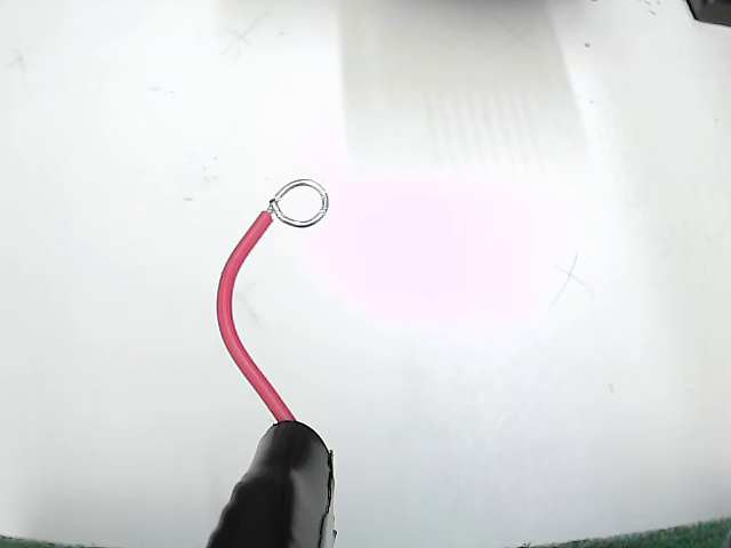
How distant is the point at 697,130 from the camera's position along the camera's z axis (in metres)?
0.292

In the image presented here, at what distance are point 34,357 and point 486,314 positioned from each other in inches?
6.07

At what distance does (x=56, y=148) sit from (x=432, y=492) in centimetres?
19.0

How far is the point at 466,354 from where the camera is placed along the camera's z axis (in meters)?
0.250

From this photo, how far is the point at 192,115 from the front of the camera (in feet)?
0.942

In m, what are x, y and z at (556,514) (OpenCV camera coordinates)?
(0.053, 0.073, 0.228)

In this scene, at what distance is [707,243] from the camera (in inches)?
10.62

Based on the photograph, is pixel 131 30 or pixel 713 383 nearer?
pixel 713 383

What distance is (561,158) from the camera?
28.3cm

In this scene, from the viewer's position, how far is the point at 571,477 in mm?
233

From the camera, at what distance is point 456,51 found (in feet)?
0.994

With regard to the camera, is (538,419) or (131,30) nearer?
(538,419)

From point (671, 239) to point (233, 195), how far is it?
15.8 centimetres

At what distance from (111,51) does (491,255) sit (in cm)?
17.9

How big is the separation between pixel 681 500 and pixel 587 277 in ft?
0.276

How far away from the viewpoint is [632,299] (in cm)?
25.9

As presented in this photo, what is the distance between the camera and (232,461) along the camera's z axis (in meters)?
0.233

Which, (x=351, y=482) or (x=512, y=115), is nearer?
(x=351, y=482)

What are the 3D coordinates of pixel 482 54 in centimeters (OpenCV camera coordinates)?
(3.9, -8.9, 30.3)

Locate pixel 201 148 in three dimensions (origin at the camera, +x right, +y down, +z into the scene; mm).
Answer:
(-68, -47, 281)

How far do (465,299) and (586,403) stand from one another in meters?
0.053
